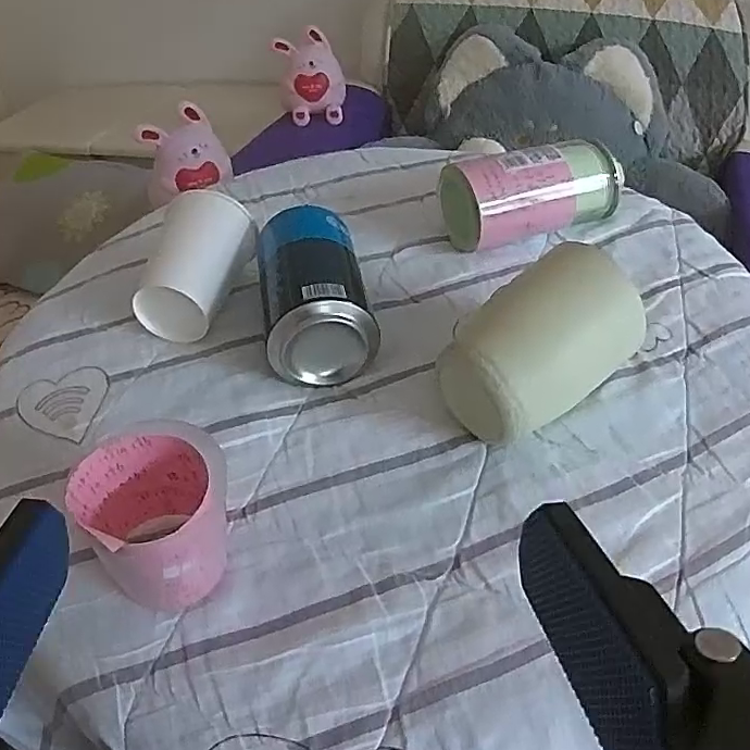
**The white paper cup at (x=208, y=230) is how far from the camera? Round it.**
The camera is 43cm from the white paper cup at (x=208, y=230).

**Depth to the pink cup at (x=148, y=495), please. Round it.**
The camera is 31cm from the pink cup at (x=148, y=495).

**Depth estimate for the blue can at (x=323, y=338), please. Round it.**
About 37cm.

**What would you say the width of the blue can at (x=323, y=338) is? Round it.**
It measures about 6cm.

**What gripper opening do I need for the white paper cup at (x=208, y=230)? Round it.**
My estimate is 5cm.

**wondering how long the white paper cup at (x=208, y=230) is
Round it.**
Roughly 11cm at its longest.

